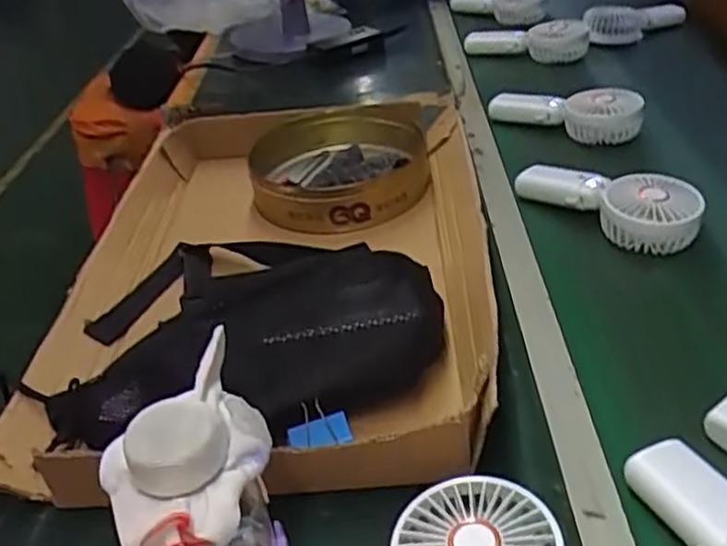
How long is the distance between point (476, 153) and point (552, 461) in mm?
444

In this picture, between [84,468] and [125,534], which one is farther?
[84,468]

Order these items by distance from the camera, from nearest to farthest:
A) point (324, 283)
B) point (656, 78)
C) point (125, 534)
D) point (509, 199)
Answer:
point (125, 534), point (324, 283), point (509, 199), point (656, 78)

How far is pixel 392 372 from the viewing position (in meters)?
0.50

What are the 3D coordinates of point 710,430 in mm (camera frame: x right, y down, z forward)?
(232, 105, 483)

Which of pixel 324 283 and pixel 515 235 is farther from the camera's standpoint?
pixel 515 235

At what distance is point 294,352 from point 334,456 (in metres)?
0.10

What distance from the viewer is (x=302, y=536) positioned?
0.45m

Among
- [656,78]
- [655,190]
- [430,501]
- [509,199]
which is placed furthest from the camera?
[656,78]

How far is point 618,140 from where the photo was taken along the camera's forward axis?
0.84m

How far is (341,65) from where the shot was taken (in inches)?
41.77

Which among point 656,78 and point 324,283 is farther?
point 656,78

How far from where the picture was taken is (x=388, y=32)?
1079 mm

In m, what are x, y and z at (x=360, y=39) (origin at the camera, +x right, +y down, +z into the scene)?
(-0.005, -0.341, 1.055)

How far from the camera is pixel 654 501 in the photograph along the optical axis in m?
0.43

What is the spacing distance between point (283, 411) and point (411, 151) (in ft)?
1.21

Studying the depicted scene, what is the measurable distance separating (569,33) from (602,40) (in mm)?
54

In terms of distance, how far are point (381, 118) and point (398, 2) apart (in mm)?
607

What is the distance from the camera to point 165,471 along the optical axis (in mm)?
310

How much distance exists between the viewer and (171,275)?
2.166 ft

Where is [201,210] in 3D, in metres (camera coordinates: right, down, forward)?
(-0.200, -0.077, 0.896)

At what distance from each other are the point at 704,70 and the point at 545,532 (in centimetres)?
100.9

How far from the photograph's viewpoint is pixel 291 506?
453 millimetres
